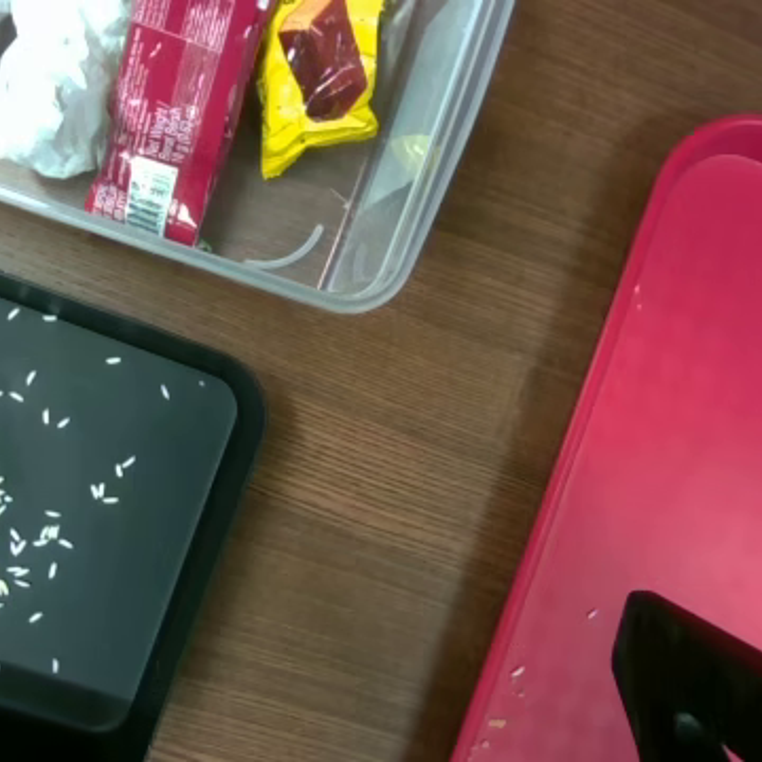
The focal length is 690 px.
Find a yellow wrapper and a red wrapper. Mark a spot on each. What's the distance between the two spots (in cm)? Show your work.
Yellow wrapper: at (318, 70), depth ≈ 26.2 cm
Red wrapper: at (187, 73), depth ≈ 25.1 cm
Offset in the image plane ≈ 4.9 cm
Depth offset = 26.2 − 25.1 = 1.1 cm
Total distance = √(offset in the image plane² + depth offset²) = √(4.9² + 1.1²) = 5.0 cm
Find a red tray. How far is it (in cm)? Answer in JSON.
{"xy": [756, 494], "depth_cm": 32.9}
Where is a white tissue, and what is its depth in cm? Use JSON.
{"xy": [41, 117], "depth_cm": 23.9}
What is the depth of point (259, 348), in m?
0.303
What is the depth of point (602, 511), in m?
0.320
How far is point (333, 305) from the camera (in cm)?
21.0
